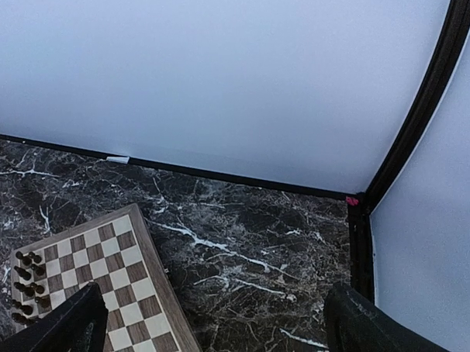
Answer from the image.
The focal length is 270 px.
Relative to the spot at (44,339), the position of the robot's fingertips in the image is higher.
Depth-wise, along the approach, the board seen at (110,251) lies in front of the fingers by 24.2 cm.
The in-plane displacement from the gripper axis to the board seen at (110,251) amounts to 17.5 cm left and 21.6 cm down.
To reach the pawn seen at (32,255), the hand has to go left.
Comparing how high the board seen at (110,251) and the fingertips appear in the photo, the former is higher.
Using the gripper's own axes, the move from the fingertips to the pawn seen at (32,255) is 31.8 cm left, 21.3 cm down and 20.5 cm forward.
